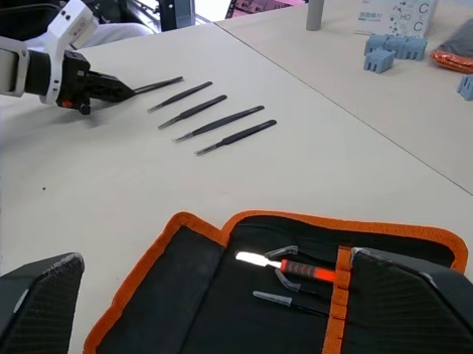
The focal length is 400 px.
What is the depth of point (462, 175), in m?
0.33
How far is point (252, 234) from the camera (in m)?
0.29
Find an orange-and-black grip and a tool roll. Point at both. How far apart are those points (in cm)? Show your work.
Orange-and-black grip: at (291, 268), depth ~ 26.2 cm
Tool roll: at (185, 343), depth ~ 23.6 cm
Gap across the image ~ 8.3 cm
Depth gap = 26.2 - 23.6 = 2.6 cm
Straight-line distance = sqrt(gap across the image**2 + depth gap**2) = sqrt(8.3**2 + 2.6**2) = 8.7 cm
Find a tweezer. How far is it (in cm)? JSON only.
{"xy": [203, 107], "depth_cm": 46.5}
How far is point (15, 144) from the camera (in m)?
0.45
